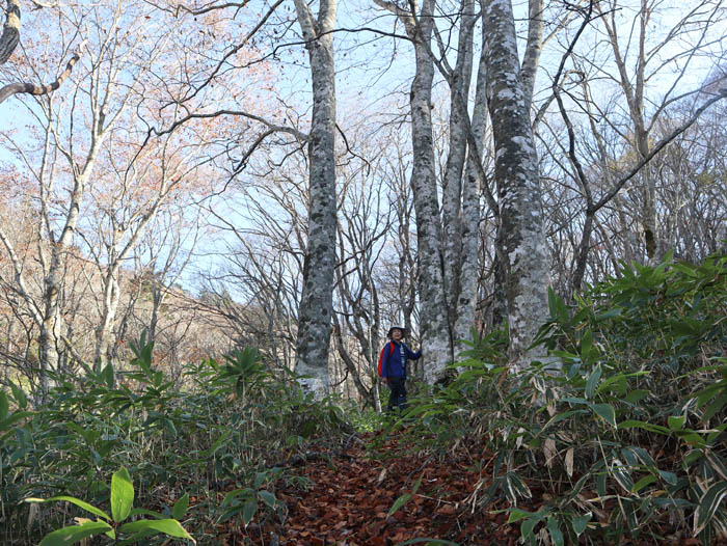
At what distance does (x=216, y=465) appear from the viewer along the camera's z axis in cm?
241

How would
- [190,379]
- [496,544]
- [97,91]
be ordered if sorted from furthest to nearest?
[97,91]
[190,379]
[496,544]

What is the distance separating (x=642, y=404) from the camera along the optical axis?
192cm

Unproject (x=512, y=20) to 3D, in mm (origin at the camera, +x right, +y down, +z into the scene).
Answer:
(1095, -1858, 3162)

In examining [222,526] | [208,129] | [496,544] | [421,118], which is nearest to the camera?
[496,544]

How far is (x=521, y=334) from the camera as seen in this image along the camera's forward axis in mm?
2424

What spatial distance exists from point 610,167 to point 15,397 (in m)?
13.9

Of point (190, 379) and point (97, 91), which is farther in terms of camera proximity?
point (97, 91)

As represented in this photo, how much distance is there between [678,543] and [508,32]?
317cm

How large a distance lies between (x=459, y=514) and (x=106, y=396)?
2118 mm

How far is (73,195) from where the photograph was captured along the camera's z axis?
32.1ft

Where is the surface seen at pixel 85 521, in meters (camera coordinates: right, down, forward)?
(-0.77, 0.69, 1.19)

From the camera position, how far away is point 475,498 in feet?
5.99

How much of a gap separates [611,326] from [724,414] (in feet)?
2.41

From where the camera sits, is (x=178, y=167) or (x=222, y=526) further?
(x=178, y=167)

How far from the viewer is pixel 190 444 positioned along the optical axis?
2951 mm

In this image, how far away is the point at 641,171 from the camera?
9891 mm

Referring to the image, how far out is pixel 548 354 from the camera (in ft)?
6.57

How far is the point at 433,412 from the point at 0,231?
1019 cm

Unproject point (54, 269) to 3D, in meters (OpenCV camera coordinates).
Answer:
(-6.42, -0.08, 8.95)

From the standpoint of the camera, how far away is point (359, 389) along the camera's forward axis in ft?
31.7

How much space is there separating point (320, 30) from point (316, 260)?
3525 millimetres

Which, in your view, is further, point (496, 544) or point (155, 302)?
point (155, 302)
